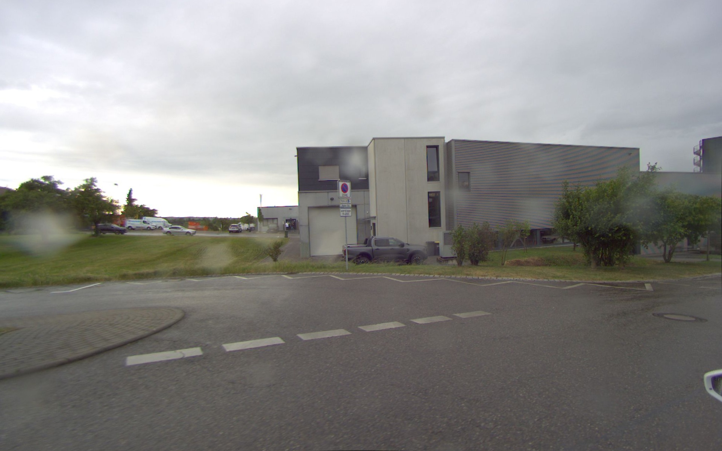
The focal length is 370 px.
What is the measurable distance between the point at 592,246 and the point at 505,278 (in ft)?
20.0

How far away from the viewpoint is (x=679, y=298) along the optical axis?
8.39m

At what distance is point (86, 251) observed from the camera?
33.8 meters

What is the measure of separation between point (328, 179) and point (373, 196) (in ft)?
16.0

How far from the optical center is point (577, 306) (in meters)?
7.36

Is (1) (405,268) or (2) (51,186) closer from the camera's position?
(1) (405,268)

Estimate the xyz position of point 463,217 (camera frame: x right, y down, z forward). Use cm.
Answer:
(753, -81, 2789)

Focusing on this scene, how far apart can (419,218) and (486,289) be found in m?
19.5

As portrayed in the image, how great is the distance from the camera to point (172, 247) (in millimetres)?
37665

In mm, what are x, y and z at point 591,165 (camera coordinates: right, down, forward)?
(20276, -5408, 32971)

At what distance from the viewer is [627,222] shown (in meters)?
13.0

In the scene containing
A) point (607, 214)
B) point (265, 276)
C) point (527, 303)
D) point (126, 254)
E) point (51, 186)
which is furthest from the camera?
point (51, 186)

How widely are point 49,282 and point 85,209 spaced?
106 feet

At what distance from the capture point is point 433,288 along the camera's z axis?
9.29m

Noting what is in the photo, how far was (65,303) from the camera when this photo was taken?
9.43m

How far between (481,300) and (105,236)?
2038 inches

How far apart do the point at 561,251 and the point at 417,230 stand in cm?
989

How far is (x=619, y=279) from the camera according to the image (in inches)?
440

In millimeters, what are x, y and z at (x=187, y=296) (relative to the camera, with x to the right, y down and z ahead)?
(-4332, 1610, 9119)

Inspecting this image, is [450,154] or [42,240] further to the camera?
[42,240]

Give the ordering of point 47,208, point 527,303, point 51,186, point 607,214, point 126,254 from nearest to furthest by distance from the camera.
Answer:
point 527,303, point 607,214, point 126,254, point 47,208, point 51,186

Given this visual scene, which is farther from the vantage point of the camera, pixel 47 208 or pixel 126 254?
pixel 47 208

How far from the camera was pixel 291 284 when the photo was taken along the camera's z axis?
35.0 feet
